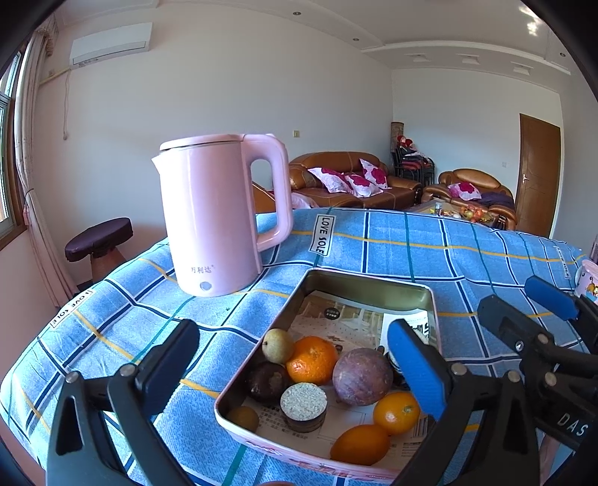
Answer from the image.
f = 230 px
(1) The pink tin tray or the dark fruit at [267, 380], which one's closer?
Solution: dark fruit
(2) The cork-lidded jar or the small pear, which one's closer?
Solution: cork-lidded jar
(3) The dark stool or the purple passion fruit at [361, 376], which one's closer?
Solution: purple passion fruit
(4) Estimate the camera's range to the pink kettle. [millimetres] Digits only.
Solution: 279
